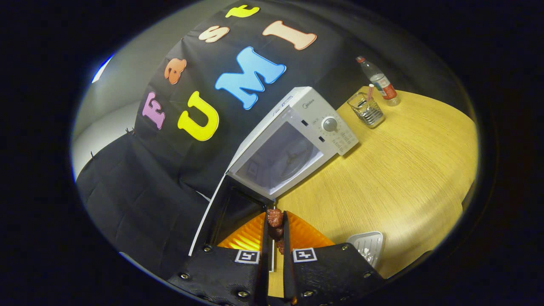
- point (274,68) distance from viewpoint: 55.7 cm
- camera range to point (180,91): 65.1 cm
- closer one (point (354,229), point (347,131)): Point (354,229)
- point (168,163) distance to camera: 86.5 cm
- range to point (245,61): 54.4 cm
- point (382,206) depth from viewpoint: 19.8 cm
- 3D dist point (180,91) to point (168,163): 64.0 cm
